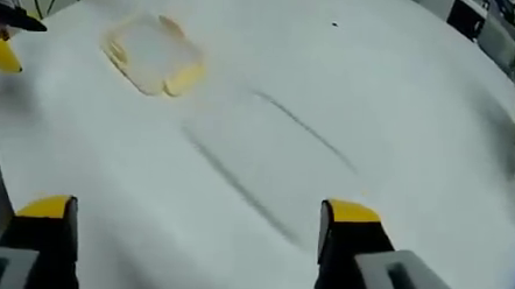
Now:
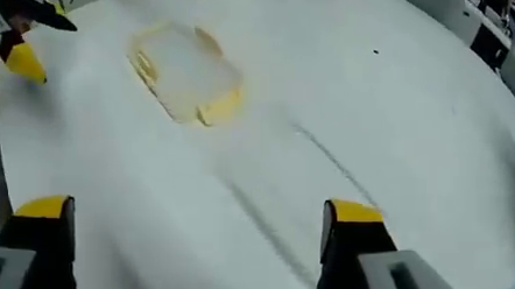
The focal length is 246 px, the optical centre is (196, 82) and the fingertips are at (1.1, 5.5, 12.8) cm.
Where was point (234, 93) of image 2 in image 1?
[198, 68]
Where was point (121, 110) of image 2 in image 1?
[97, 91]
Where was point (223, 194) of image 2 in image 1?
[189, 151]
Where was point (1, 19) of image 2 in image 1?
out of view
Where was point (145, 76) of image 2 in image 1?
[116, 61]
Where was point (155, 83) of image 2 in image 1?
[126, 65]
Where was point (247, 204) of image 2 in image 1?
[212, 159]
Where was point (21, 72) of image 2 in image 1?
[0, 66]
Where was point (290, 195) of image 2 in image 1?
[255, 152]
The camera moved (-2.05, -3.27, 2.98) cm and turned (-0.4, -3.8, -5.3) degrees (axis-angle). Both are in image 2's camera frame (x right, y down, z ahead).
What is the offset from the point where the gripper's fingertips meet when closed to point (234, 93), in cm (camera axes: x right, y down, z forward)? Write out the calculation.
Same point in image 1: (198, 68)
Lens distortion: small
With the camera's turn undone = (198, 68) rotated by (0.4, 3.8, 5.3) degrees = (216, 67)
Shift in y = 67 - 93 = -26 px
Pixels from centre = 67 - 82 = -15 px
Depth = (focal length * move down - pixels from centre * move ahead) / shift = (246 * (-3.27) - (-15) * 2.98) / (-26) = (-804.42 - (-44.7)) / (-26) = -759.72 / (-26) = 29.2 cm
Right of the camera = (x - centre x) * depth / focal length = (234 - 196) * 29.2 / 246 = 4.5 cm
Down from the camera = (y - centre y) * depth / focal length = (93 - 82) * 29.2 / 246 = 1.3 cm
From the fingertips = (right, down, depth) - fingertips = (4.5, 1.3, 29.2) - (1.1, 5.5, 12.8) = (3.4, -4.2, 16.4) cm
If I closed now, would that point be between the fingertips? no
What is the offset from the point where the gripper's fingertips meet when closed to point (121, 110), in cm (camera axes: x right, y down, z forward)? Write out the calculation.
Same point in image 1: (97, 91)
Lens distortion: small
With the camera's turn undone = (97, 91) rotated by (0.4, 3.8, 5.3) degrees = (115, 81)
Shift in y = 81 - 110 = -29 px
Pixels from centre = 81 - 82 = -1 px
Depth = (focal length * move down - pixels from centre * move ahead) / shift = (246 * (-3.27) - (-1) * 2.98) / (-29) = (-804.42 - (-2.98)) / (-29) = -801.44 / (-29) = 27.6 cm
Right of the camera ≈ -8.6 cm
Down from the camera ≈ 3.2 cm
From the fingertips = (right, down, depth) - fingertips = (-8.6, 3.2, 27.6) - (1.1, 5.5, 12.8) = (-9.7, -2.3, 14.8) cm
If I closed now, would that point be between the fingertips? no
